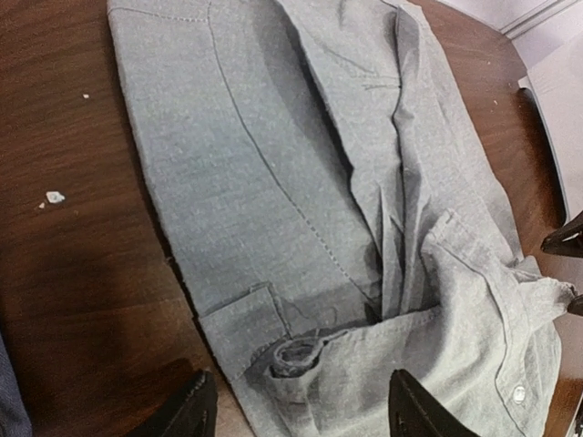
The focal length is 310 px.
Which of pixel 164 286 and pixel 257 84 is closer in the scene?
pixel 164 286

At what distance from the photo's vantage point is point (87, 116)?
0.342ft

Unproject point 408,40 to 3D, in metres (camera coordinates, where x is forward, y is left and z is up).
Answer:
(0.174, -0.075, 0.128)

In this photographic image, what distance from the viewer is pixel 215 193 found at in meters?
0.115

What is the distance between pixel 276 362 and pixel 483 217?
16.1cm

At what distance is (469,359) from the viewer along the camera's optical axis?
121 mm

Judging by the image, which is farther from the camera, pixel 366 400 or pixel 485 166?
pixel 485 166

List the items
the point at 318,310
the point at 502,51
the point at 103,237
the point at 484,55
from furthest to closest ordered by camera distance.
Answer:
the point at 502,51, the point at 484,55, the point at 318,310, the point at 103,237

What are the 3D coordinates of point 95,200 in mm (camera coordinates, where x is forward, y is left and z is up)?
(102, 80, 11)

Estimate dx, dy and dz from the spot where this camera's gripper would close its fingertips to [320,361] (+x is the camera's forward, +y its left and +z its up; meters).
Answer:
(0.013, -0.007, 0.003)

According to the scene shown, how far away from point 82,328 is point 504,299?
0.186 m

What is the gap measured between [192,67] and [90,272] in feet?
0.312

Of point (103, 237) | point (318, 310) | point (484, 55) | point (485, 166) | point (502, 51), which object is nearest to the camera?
point (103, 237)

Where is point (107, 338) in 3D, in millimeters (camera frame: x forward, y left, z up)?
(94, 72, -41)

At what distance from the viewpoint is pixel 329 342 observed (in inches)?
4.27

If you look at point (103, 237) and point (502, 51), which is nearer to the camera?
point (103, 237)

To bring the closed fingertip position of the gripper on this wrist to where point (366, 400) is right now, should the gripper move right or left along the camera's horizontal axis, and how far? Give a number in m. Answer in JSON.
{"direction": "right", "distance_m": 0.026}

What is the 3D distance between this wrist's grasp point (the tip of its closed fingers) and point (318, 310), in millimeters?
40

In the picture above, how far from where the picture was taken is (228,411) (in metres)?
0.109

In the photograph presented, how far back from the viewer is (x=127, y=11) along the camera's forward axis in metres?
0.100

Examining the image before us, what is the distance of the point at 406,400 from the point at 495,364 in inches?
3.68

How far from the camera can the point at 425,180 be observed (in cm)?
15.4

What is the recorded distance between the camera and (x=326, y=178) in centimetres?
13.9

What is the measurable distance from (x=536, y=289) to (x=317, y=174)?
0.518 ft

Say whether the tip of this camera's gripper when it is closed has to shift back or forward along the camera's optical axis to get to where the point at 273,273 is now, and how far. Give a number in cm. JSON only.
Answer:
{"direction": "forward", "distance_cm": 2.9}

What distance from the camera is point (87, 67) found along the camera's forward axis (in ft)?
0.348

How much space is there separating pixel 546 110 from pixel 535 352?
37.0cm
